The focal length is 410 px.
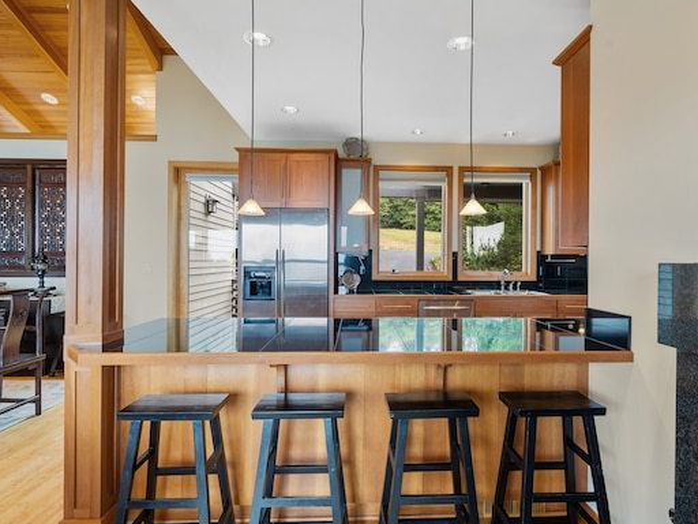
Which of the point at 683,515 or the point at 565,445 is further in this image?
the point at 565,445

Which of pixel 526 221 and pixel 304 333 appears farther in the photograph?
pixel 526 221

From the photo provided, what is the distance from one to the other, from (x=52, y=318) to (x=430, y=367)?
4.47m

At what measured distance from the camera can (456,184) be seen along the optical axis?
4818mm

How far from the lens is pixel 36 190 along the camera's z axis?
16.6 ft

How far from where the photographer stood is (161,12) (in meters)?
2.42

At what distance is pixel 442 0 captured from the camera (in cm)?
217

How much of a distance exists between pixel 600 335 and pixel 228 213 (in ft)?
19.6

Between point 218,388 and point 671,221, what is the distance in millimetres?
2022

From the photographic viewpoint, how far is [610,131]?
1797mm

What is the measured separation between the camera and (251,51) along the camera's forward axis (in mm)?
2784

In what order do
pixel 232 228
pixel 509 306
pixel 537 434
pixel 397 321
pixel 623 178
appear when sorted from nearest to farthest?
1. pixel 623 178
2. pixel 537 434
3. pixel 397 321
4. pixel 509 306
5. pixel 232 228

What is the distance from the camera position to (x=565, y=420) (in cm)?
177

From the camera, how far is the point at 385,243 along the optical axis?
16.1 feet

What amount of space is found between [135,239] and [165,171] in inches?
34.4

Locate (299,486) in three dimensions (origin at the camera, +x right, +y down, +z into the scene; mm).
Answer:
(-234, 1080, 1999)

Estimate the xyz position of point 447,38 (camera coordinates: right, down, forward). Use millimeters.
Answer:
(627, -1401, 2529)

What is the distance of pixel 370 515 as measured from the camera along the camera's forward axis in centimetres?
200

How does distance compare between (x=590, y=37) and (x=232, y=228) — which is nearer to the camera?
(x=590, y=37)

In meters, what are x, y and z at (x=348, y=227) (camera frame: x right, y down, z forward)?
(0.01, -0.39, 4.59)

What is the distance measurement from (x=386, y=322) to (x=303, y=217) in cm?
207

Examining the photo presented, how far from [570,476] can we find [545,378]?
1.42 feet

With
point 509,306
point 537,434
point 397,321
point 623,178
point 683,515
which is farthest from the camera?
point 509,306
